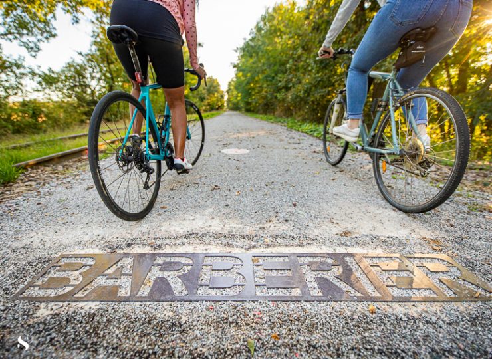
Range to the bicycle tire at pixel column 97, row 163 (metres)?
Its depth is about 1.20 metres.
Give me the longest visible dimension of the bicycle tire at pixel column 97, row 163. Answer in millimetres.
Maybe 601 millimetres.
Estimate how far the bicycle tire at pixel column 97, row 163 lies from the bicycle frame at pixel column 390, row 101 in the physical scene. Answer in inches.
approx 66 inches
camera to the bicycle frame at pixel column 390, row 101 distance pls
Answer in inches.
Roughly 63 inches.
